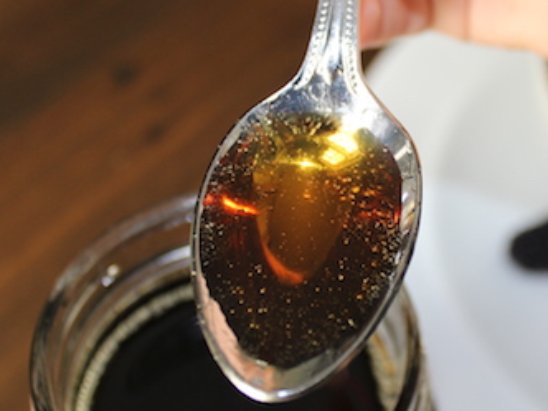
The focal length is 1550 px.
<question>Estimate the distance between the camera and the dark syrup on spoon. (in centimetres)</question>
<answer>28.5</answer>
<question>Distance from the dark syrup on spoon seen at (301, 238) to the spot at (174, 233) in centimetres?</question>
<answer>4.3</answer>
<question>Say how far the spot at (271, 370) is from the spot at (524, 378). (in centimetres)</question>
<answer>11.6</answer>
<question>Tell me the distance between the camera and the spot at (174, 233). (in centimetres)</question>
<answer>31.7</answer>
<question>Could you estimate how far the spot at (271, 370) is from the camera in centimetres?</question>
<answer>27.1</answer>
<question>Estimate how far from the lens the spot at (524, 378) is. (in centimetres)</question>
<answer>37.4</answer>
